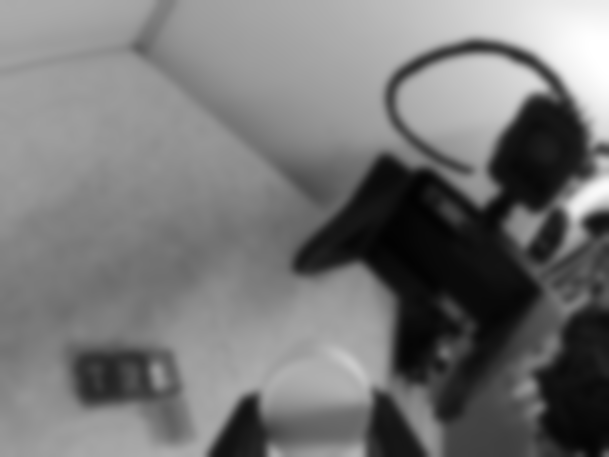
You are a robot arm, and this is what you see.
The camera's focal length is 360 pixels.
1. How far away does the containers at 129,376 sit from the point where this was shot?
roughly 24.4cm
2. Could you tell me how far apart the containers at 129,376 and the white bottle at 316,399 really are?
roughly 22.6cm
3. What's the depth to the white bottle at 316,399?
roughly 8.3cm
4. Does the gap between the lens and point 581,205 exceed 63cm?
no
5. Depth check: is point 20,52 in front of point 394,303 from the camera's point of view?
yes
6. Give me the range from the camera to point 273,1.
roughly 58.4cm
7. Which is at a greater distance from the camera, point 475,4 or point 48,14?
point 475,4
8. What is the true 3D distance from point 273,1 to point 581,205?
roughly 60.3cm
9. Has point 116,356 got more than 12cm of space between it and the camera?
yes
